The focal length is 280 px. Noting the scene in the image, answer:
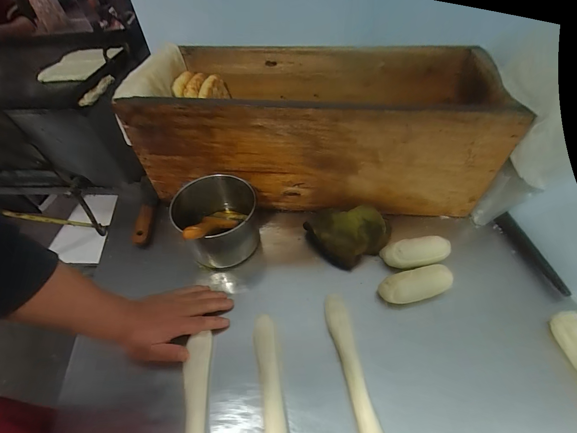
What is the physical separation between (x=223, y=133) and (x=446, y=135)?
0.352 metres

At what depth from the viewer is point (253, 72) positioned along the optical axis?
2.006 ft

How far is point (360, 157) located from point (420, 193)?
148mm

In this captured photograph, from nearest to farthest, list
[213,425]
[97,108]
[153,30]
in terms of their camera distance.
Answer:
[213,425]
[153,30]
[97,108]

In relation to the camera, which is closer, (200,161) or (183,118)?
(183,118)

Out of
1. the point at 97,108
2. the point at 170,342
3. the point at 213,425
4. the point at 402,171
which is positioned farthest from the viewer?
the point at 97,108

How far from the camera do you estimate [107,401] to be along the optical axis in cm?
39.1

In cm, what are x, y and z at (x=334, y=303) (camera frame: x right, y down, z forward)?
(7.3, 13.9, 45.5)

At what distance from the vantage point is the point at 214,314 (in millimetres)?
454

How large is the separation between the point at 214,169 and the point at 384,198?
12.89 inches

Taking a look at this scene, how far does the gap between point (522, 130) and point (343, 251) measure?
1.091 feet

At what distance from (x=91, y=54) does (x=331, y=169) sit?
2.522 feet

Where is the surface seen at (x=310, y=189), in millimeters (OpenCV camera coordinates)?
(42, -53, 550)

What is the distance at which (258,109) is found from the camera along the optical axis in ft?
1.409

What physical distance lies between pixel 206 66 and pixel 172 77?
81 millimetres

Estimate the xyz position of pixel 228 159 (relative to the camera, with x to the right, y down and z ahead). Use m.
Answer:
(-0.107, -0.101, 0.505)

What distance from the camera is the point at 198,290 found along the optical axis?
0.475m

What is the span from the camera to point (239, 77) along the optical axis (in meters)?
0.614

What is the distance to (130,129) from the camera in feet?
1.529

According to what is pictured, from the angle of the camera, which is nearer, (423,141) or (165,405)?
(165,405)

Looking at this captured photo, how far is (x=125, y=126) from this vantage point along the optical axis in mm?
463

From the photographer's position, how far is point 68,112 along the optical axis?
0.680 m

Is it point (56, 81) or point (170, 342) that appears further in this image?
point (56, 81)
